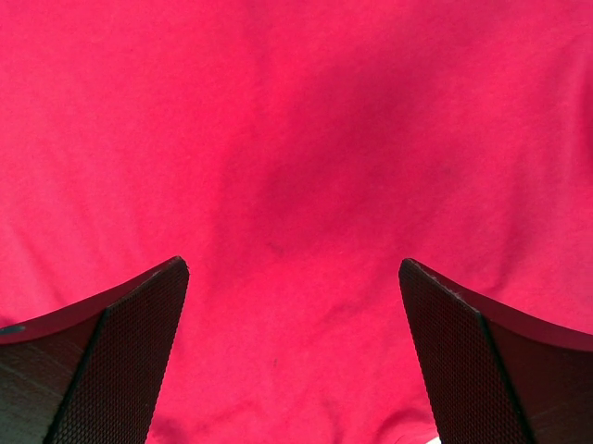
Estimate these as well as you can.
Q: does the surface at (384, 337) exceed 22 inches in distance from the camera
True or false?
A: false
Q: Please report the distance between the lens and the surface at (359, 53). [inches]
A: 7.8 inches
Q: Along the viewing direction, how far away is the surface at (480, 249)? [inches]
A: 8.8 inches
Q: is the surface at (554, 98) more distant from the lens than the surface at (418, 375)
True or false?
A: false
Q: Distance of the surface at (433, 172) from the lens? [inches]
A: 8.4 inches
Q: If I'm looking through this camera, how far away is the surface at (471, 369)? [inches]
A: 3.5 inches
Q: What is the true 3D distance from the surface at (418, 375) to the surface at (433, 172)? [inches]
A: 5.3 inches
